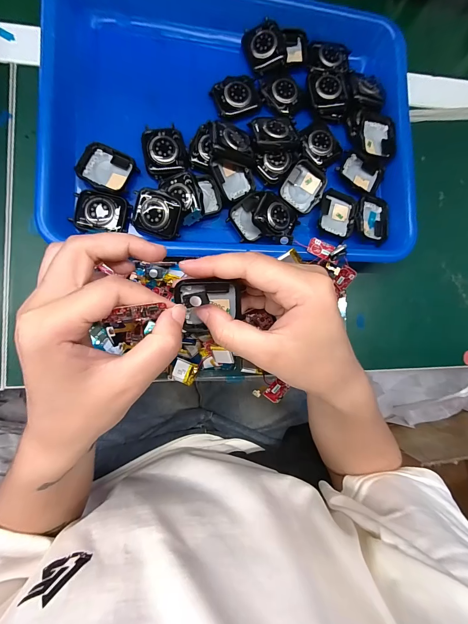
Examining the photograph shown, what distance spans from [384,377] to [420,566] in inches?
23.06

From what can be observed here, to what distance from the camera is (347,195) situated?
282mm

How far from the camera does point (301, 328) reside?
16.6 cm

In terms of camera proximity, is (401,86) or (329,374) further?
(401,86)

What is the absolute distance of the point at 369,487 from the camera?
269mm

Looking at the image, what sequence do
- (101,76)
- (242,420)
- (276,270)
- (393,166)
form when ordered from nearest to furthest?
(276,270)
(101,76)
(393,166)
(242,420)

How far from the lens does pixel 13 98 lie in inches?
10.20

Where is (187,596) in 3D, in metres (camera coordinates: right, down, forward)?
(-0.027, 0.166, 0.167)

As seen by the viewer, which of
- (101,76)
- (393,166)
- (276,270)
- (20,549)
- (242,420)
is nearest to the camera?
(276,270)

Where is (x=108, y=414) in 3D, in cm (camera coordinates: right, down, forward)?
(-6.6, 5.3, 15.0)

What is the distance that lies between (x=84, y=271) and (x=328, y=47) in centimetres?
32.5

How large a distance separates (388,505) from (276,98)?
15.03 inches

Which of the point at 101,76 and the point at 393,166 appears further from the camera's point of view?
the point at 393,166

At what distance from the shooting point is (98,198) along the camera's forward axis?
0.24m

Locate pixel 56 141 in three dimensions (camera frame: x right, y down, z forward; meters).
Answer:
(-0.142, -0.136, 0.229)

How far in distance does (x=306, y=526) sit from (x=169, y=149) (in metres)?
0.33

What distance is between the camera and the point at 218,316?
17.5 cm

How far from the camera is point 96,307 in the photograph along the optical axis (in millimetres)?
143

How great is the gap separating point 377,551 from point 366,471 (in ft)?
0.34

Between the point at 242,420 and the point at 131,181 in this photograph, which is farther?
the point at 242,420

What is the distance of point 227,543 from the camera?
20.7 centimetres

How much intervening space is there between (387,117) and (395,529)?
36.2 cm

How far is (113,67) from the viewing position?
252 mm
